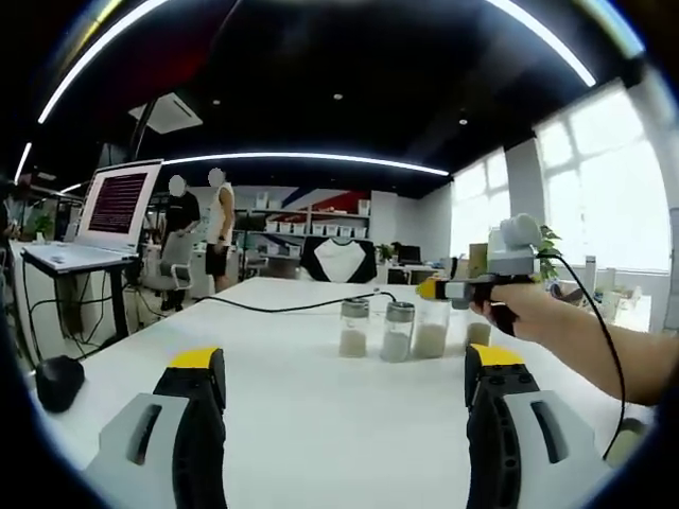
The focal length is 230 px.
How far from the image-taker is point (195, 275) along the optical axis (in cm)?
280.7

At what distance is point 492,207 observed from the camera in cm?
289.9

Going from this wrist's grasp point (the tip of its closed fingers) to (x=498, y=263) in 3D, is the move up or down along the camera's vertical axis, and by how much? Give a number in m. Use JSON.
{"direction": "up", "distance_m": 0.037}

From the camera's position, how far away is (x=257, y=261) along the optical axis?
4437mm

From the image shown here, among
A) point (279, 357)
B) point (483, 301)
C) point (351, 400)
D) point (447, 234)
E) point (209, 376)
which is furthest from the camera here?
point (447, 234)

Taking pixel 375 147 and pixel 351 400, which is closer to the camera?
pixel 351 400

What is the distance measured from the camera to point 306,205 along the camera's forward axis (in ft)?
16.965

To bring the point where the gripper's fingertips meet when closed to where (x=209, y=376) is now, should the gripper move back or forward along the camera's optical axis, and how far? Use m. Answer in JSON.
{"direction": "back", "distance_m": 0.055}

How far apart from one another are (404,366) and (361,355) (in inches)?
2.81

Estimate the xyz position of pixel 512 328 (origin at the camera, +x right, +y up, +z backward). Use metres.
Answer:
(0.198, -0.090, -0.201)

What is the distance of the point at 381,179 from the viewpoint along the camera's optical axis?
16.551 feet

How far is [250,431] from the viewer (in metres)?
0.136

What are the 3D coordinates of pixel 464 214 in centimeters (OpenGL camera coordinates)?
(217.6, 70.0, -371.3)

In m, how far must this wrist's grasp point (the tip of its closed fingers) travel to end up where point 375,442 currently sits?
0.119

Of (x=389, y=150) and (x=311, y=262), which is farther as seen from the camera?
(x=389, y=150)

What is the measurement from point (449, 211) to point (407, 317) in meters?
4.496

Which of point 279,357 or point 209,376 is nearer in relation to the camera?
point 209,376

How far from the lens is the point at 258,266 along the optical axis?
4.457 metres

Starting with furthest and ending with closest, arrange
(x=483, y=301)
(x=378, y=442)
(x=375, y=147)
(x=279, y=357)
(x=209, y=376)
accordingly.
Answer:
(x=375, y=147) > (x=279, y=357) > (x=483, y=301) > (x=378, y=442) > (x=209, y=376)

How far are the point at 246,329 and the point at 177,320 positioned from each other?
6.16 inches

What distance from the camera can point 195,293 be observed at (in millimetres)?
2781

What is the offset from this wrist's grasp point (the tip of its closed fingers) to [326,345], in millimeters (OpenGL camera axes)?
(-34, -112, -241)

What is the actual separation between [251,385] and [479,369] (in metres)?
0.240

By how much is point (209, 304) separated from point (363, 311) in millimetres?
429

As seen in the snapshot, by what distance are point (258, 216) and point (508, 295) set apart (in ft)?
13.409

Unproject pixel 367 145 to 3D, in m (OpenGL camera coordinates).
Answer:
(0.346, 1.809, -3.478)

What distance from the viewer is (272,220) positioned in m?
5.132
